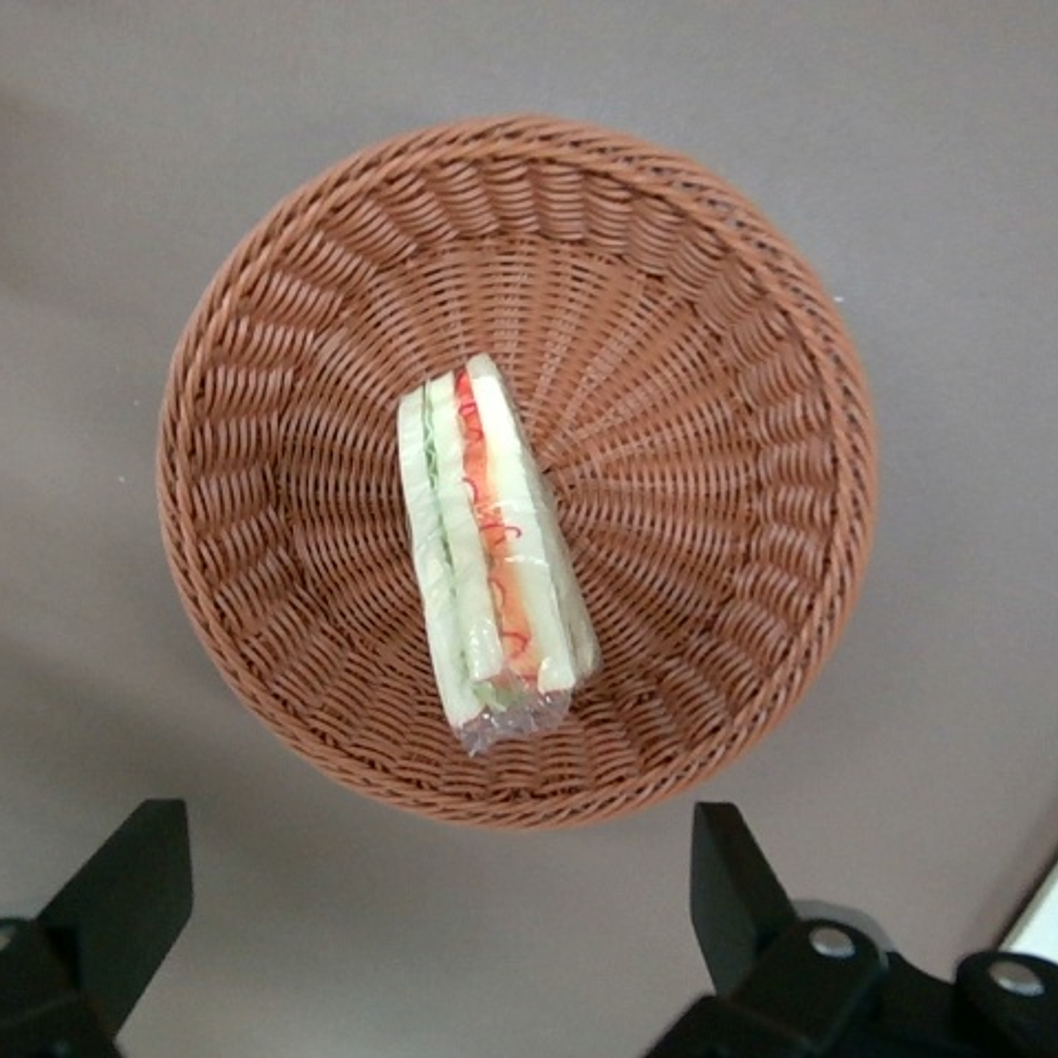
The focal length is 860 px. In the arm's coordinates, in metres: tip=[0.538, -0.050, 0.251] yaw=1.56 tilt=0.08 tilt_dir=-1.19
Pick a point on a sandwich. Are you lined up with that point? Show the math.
Sandwich: at (488, 563)
Where the gripper would land: (501, 615)
Error right in the image ≈ -0.005 m
Error up in the image ≈ 0.015 m
Image right, in the arm's axes = (cos(yaw), sin(yaw)) = (cos(1.56), sin(1.56)) = (0.011, 1.000)
Image up, in the arm's axes = (-sin(yaw), cos(yaw)) = (-1.000, 0.011)
Move = error right × image right + error up × image up = -0.005 × (0.011, 1.000) + 0.015 × (-1.000, 0.011) = (-0.015, -0.005) m
New position = tip + move = (0.538, -0.050) + (-0.015, -0.005) = (0.523, -0.055) m
Distance to move = √((-0.015)² + (-0.005)²) = 0.016 m
Lined up (within 0.02 m)? 0.016 < 0.02, so yes
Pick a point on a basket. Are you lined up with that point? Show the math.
Basket: at (243, 441)
Where the gripper would land: (501, 615)
Error right in the image ≈ -0.119 m
Error up in the image ≈ 0.054 m
Image right, in the arm's axes = (cos(yaw), sin(yaw)) = (cos(1.56), sin(1.56)) = (0.011, 1.000)
Image up, in the arm's axes = (-sin(yaw), cos(yaw)) = (-1.000, 0.011)
Move = error right × image right + error up × image up = -0.119 × (0.011, 1.000) + 0.054 × (-1.000, 0.011) = (-0.055, -0.118) m
New position = tip + move = (0.538, -0.050) + (-0.055, -0.118) = (0.483, -0.168) m
Distance to move = √((-0.055)² + (-0.118)²) = 0.130 m
Lined up (within 0.02 m)? 0.130 ≥ 0.02, so no
